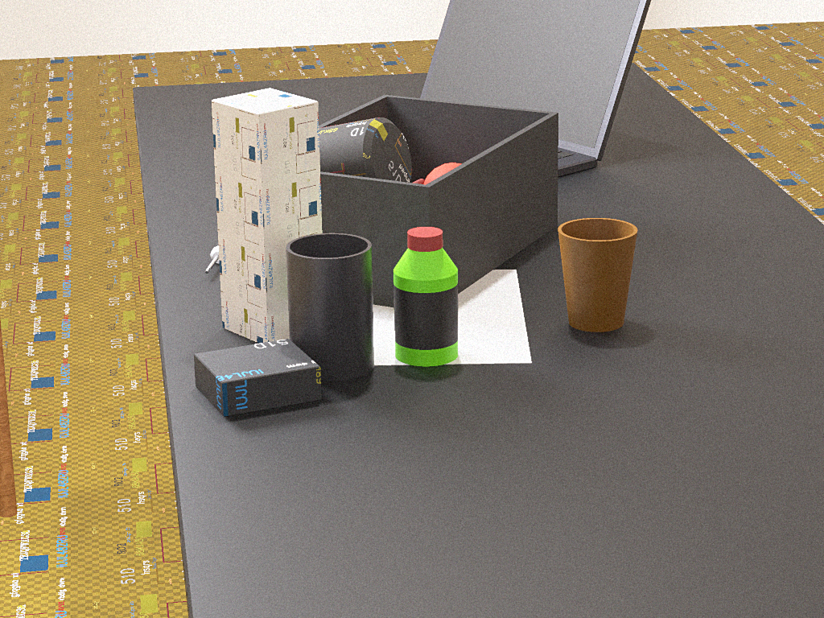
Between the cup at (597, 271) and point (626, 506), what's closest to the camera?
Point (626, 506)
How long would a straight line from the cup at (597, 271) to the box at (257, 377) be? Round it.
0.3 m
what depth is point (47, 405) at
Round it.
3.6 m
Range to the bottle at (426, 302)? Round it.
1.7 m
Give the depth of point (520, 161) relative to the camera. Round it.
2.0 m
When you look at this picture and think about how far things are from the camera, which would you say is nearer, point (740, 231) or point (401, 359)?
Point (401, 359)
